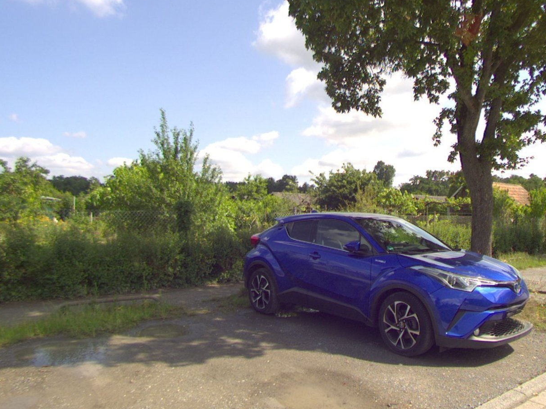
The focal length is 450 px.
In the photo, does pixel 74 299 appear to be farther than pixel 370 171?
No

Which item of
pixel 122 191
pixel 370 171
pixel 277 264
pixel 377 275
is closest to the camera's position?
pixel 377 275

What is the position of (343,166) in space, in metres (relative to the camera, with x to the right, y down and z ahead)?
(4.33, -2.22, 27.22)

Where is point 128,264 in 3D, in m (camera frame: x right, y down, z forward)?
(-2.66, 1.06, 8.44)

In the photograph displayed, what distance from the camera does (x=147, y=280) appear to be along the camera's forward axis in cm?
876

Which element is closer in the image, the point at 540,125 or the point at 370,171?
the point at 540,125

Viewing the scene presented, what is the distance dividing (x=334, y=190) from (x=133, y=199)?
17.1 m

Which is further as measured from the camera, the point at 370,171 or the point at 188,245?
the point at 370,171

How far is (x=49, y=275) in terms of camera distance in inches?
303

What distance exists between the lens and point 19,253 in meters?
7.54

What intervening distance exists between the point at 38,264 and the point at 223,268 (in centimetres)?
353

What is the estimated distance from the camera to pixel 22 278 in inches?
298

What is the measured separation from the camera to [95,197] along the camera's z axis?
14.4 metres

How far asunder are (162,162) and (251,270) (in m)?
6.45

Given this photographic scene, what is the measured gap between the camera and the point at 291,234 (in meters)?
6.57

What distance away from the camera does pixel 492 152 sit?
24.8ft

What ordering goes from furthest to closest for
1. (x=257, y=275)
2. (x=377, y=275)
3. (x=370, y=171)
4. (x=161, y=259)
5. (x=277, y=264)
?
(x=370, y=171) > (x=161, y=259) > (x=257, y=275) > (x=277, y=264) > (x=377, y=275)

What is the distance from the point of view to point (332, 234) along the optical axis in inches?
292

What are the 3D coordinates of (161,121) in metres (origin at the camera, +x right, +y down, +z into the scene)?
(-3.18, -2.28, 13.17)

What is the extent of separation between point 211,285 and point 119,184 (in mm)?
6650

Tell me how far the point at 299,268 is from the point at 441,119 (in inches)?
154

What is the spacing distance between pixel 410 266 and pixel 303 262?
1.68m

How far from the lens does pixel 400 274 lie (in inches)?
190
